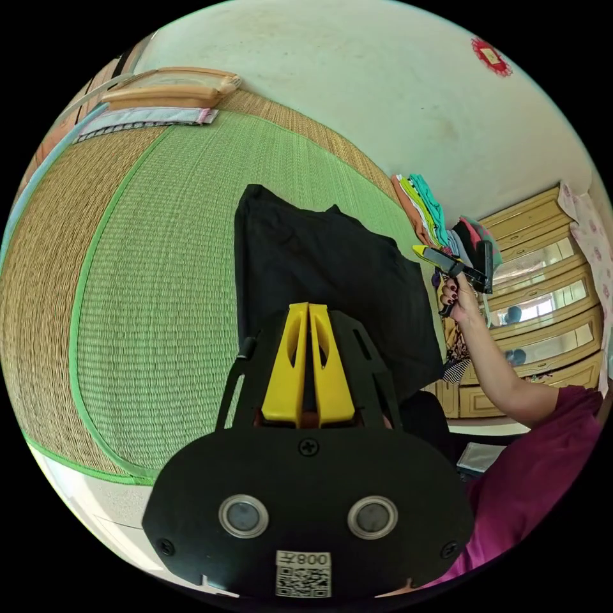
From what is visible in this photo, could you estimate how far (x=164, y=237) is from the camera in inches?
7.47

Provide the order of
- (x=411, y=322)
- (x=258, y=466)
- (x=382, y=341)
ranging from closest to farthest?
(x=258, y=466) → (x=382, y=341) → (x=411, y=322)

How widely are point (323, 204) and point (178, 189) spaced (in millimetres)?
332

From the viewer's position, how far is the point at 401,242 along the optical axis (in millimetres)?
681

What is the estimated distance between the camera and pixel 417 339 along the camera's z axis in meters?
0.491

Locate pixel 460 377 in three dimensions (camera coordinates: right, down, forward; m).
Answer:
(0.920, 0.402, 0.811)

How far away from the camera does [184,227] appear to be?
210 millimetres

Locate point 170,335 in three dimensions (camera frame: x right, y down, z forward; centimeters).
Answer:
(-16.4, 2.9, 17.6)

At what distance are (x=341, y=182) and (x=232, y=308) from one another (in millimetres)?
554

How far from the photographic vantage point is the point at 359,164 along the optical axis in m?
0.672

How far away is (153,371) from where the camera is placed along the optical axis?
0.152m

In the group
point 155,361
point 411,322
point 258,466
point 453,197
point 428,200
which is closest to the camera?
point 258,466

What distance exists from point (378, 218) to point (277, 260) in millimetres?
532

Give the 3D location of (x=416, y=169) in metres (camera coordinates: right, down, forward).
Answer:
(0.740, -0.967, 0.859)

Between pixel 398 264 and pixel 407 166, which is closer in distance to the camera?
pixel 398 264

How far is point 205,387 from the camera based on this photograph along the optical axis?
7.24 inches

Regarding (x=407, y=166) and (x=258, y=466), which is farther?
(x=407, y=166)

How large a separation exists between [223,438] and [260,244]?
263 mm

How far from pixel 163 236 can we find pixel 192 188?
0.111 m

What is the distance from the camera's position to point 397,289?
18.18 inches

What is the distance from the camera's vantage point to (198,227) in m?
0.224

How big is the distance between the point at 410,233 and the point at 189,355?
1036 mm
